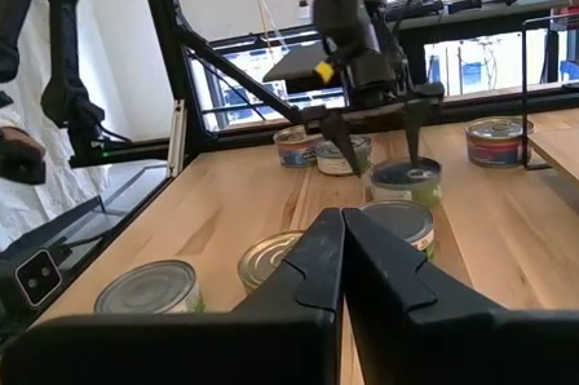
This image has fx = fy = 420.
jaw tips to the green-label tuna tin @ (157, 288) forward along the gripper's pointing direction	189 millimetres
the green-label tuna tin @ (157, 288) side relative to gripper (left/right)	left
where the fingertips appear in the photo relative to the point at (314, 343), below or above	above
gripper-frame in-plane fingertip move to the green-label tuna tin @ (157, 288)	left by 131 millimetres, then down by 170 millimetres
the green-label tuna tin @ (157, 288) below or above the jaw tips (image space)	below
